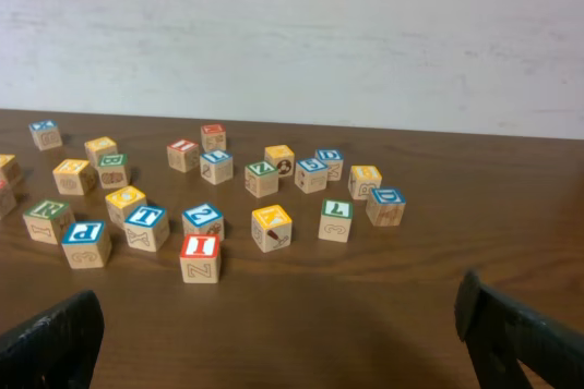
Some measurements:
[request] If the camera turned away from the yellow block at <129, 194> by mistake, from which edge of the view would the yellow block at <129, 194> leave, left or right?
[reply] left
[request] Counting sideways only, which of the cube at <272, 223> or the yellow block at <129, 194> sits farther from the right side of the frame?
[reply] the yellow block
